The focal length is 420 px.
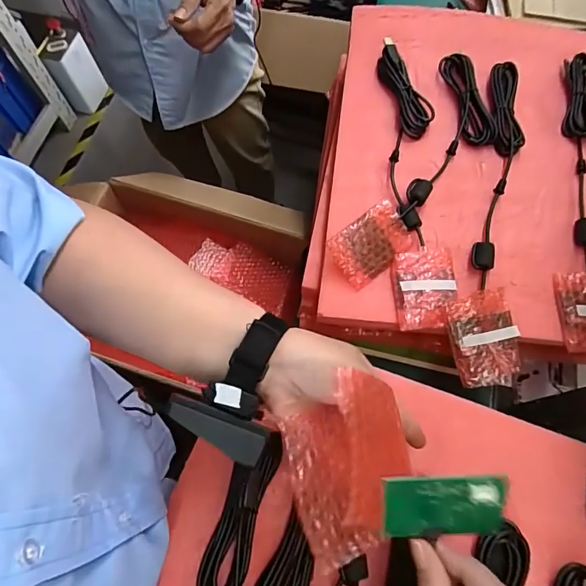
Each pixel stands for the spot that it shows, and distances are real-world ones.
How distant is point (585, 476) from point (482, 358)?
14.0 cm

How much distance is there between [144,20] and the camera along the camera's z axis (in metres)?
0.703

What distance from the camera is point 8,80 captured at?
1400mm

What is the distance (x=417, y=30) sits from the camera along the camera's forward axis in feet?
2.059

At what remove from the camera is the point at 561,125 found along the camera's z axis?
562 millimetres

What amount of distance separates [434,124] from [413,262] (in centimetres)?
21.0

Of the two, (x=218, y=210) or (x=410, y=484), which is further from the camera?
(x=218, y=210)

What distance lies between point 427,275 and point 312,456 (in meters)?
0.289

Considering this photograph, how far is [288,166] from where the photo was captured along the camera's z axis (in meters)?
1.573

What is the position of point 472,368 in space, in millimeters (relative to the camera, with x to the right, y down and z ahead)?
(203, 86, 472)

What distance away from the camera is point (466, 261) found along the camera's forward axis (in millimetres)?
506

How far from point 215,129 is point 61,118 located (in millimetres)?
931

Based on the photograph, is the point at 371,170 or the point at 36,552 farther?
the point at 371,170

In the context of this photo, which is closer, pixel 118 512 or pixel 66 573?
pixel 66 573

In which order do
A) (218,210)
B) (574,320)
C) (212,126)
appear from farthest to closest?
(212,126), (218,210), (574,320)

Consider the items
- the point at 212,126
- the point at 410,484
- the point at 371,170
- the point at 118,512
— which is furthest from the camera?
the point at 212,126

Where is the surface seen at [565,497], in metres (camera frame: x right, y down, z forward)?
(0.242, 0.181, 0.370)

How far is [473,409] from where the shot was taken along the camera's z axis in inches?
15.90

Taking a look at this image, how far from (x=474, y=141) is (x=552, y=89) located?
16.4 cm

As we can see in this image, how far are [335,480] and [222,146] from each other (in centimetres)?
92.8

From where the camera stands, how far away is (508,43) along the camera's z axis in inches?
24.27

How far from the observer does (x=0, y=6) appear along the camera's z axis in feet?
3.964

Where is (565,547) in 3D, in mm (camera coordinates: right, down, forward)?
(228, 213, 348)
